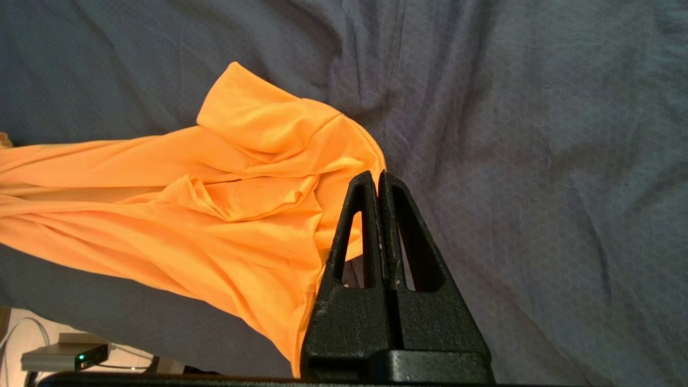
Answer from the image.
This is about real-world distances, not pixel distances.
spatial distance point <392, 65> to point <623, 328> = 10.5 inches
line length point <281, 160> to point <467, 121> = 6.1 inches
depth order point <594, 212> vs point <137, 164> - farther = point <137, 164>
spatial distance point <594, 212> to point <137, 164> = 15.4 inches
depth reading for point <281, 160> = 10.9 inches
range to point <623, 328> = 9.5 inches
